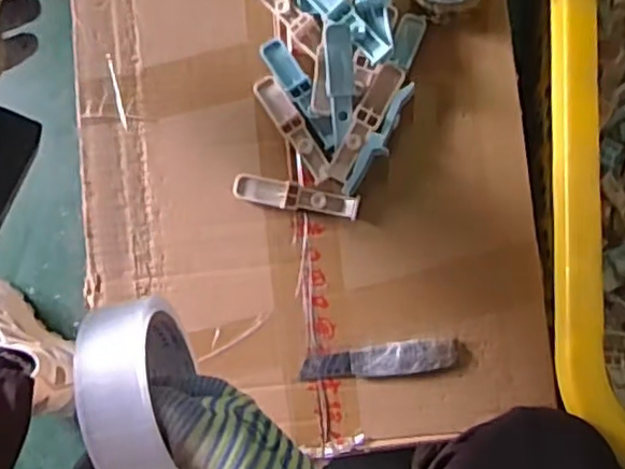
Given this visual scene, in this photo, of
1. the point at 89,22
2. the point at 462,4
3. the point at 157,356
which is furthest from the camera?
the point at 89,22

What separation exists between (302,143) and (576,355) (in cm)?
25.6

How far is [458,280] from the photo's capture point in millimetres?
511

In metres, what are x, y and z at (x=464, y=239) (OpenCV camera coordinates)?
(0.116, 0.004, 0.513)

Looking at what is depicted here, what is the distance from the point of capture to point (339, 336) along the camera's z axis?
52.6cm

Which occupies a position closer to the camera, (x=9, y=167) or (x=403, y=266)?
(x=9, y=167)

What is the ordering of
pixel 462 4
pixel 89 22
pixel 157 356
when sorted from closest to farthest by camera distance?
1. pixel 157 356
2. pixel 462 4
3. pixel 89 22

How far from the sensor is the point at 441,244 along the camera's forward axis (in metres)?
0.517

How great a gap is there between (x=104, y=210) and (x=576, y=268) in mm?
363

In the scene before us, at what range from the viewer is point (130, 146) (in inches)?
22.26

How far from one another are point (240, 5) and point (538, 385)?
384 millimetres

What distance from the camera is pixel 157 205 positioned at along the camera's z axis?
559 mm

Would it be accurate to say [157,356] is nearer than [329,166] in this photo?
Yes

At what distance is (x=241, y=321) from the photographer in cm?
54.0

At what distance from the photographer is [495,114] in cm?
52.8

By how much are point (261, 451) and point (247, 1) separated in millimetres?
388

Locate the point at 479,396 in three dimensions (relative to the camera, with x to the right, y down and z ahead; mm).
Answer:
(125, 122, 502)

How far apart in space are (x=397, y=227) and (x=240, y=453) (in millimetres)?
262

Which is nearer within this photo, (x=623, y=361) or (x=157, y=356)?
(x=157, y=356)

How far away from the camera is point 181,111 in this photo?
1.866 feet

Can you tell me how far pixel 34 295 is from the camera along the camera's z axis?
36.01 inches

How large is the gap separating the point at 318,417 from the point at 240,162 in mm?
212

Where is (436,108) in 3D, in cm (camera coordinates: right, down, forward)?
(9.8, -10.0, 53.9)
